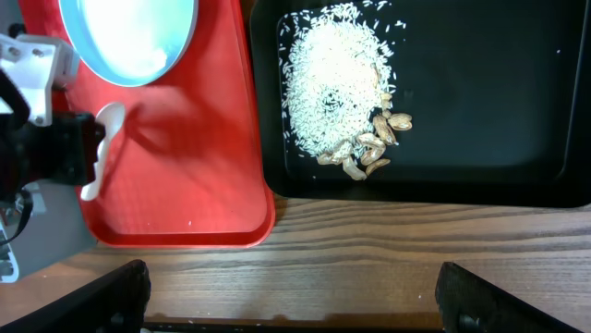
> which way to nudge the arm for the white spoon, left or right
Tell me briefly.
Confirmed: left.
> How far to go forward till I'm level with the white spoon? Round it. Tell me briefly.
27 cm.
